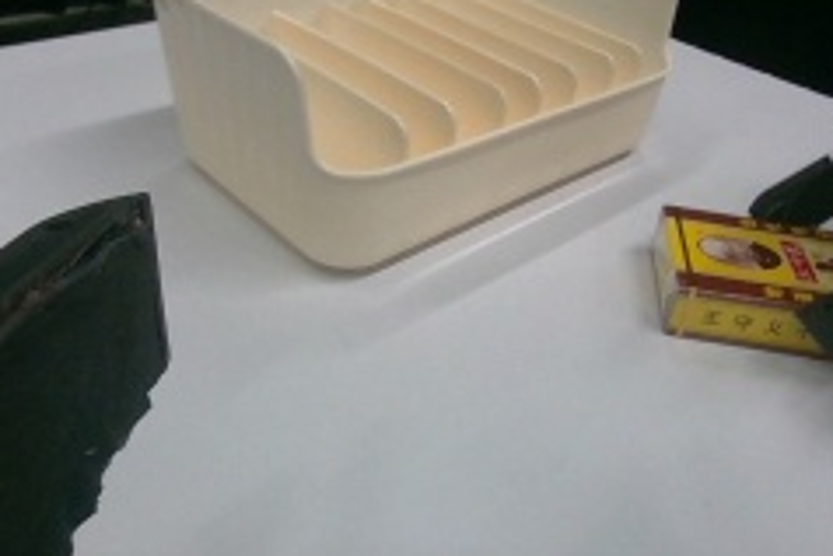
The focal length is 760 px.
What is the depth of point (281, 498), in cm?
21.2
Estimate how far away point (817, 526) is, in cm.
22.3
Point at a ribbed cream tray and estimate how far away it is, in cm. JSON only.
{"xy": [355, 110], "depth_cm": 29.6}
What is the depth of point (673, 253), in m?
0.294
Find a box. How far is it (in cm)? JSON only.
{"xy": [743, 267], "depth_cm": 29.1}
